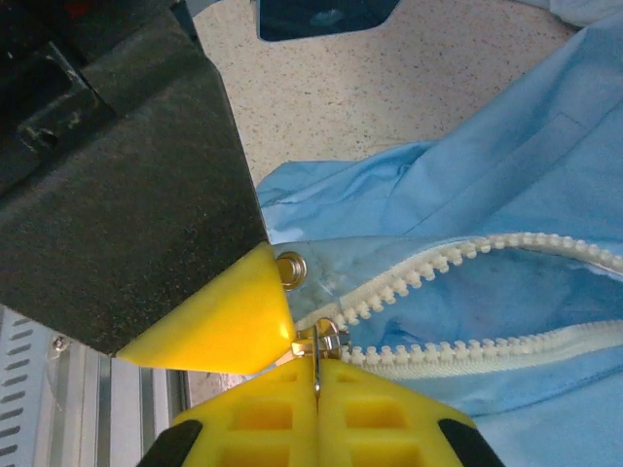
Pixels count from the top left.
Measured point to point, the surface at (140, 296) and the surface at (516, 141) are 24.4 cm apart.
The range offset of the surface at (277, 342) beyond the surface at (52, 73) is 2.1 cm.
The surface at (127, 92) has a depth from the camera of 6.5 cm.
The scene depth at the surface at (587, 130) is 22.7 cm.
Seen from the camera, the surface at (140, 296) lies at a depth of 6.8 cm.
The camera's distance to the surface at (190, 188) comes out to 6.6 cm.
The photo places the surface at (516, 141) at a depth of 23.9 cm.
